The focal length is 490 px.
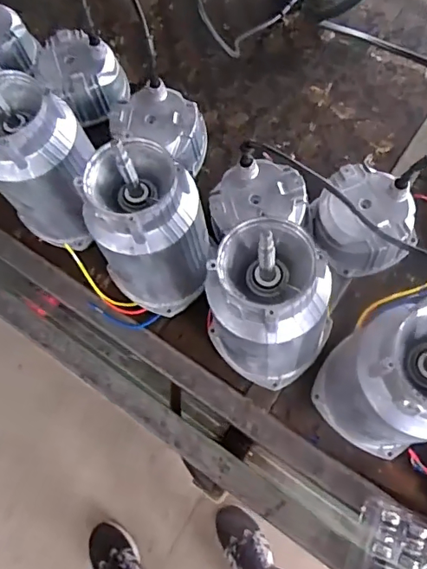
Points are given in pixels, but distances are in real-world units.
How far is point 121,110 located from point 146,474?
39.70 inches

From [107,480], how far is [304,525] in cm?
93.5

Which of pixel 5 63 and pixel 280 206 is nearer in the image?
pixel 280 206

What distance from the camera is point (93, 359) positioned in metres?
0.643

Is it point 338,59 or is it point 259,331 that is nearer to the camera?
point 259,331

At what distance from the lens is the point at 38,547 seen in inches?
53.69

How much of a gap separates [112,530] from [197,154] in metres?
1.022

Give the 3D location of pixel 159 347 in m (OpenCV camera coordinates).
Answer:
(-0.067, 0.079, 0.627)

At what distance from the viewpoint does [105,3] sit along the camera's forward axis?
836 millimetres

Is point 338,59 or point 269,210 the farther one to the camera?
point 338,59

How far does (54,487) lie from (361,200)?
1.226m

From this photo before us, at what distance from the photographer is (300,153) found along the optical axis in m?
0.714

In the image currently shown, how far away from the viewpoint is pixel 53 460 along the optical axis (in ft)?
4.748

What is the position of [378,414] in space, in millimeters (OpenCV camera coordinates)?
(148, 116, 438)

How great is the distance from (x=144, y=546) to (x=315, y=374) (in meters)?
0.946

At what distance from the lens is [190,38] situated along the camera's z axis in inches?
31.82

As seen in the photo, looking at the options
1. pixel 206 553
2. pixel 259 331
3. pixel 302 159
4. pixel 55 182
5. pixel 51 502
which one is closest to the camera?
pixel 259 331

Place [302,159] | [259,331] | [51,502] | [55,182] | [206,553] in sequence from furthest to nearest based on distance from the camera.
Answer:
[51,502] → [206,553] → [302,159] → [55,182] → [259,331]

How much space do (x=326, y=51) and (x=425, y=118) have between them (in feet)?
0.639

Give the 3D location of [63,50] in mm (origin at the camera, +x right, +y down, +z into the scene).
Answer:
(-222, -349, 728)

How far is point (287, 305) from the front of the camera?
1.376 feet

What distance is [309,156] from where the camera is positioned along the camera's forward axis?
0.713 meters

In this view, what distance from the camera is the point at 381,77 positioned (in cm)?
75.4
